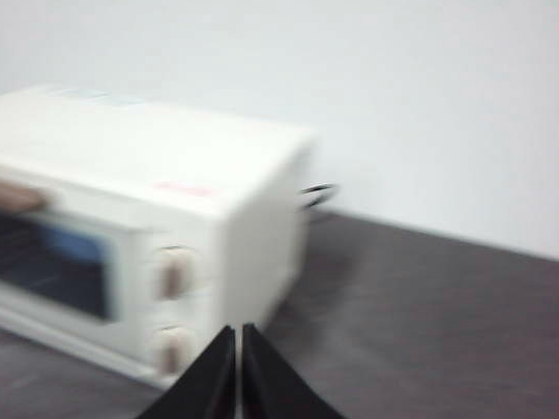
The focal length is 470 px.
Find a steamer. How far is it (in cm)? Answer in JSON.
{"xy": [105, 225], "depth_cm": 35.8}
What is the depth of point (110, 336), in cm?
42.8
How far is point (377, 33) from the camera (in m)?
0.622
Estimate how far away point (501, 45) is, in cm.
57.4
